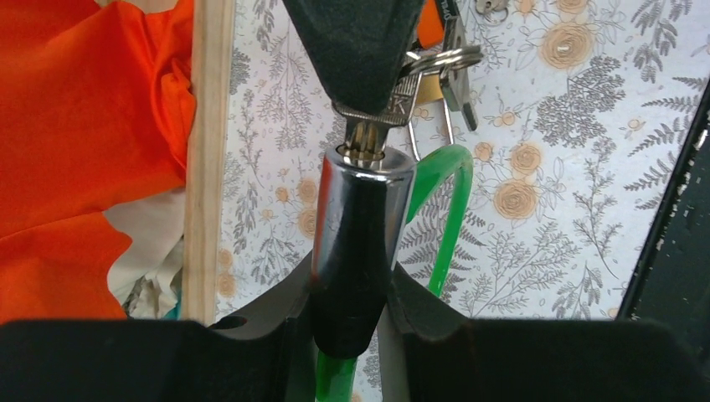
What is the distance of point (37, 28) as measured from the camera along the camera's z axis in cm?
40.1

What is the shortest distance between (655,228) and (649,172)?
0.050 metres

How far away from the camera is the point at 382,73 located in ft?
0.226

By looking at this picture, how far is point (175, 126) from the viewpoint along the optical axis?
454mm

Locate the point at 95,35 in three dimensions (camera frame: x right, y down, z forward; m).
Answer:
(-0.316, -0.205, 0.431)

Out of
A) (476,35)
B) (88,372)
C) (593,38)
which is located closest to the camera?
(88,372)

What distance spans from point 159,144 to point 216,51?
141mm

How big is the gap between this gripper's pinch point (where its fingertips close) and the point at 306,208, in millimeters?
313

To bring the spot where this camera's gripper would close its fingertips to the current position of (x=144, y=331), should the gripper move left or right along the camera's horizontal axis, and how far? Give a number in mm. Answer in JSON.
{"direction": "left", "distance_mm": 17}

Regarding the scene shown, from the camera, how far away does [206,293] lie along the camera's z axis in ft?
1.714

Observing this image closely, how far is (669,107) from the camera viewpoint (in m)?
0.299

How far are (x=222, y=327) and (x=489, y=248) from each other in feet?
1.143

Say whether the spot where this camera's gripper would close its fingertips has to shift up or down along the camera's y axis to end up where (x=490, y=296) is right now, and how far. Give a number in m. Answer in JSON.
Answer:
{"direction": "down", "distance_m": 0.078}

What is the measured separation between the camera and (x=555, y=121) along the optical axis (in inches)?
13.16

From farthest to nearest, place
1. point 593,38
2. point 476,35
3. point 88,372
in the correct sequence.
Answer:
point 476,35 > point 593,38 > point 88,372

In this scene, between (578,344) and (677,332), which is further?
(677,332)

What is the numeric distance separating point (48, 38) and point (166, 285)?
0.319 metres

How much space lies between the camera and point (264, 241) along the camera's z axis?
1.609 ft

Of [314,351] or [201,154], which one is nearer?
[314,351]

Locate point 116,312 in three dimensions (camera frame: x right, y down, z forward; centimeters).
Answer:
(-20.3, 9.2, 30.2)

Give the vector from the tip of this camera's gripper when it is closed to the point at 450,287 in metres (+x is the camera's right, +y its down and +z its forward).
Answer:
(0.105, 0.072, 0.245)

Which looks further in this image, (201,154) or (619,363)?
(201,154)

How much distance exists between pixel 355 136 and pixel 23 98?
416 mm

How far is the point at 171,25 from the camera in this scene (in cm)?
44.1

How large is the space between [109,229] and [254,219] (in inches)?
6.98

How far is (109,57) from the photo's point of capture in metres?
0.438

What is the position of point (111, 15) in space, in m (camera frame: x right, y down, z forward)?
(-0.320, -0.247, 0.465)
